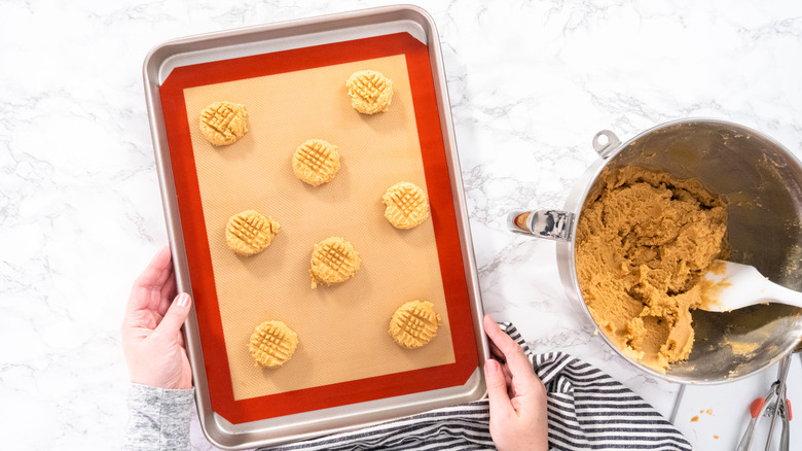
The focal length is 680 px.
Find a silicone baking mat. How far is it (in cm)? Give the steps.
Position in the image: (311, 218)
Edges: (292, 51), (344, 404)
Size in the image = √((344 - 292)² + (404 - 51)²) = 357 px
Actual size ≈ 41.4 cm
Distance from the camera = focal length × actual size / size in the image = 680 × 41.4 / 357 = 78.9 cm
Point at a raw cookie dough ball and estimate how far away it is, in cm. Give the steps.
Position in the image: (250, 232)
Edges: (225, 238), (280, 226)
Size in the image = √((280 - 225)² + (238 - 226)²) = 56 px
Actual size ≈ 6.3 cm
Distance from the camera = focal length × actual size / size in the image = 680 × 6.3 / 56 = 76.5 cm
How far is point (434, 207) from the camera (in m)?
0.798
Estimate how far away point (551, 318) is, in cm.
84.9
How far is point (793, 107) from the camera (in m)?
0.867
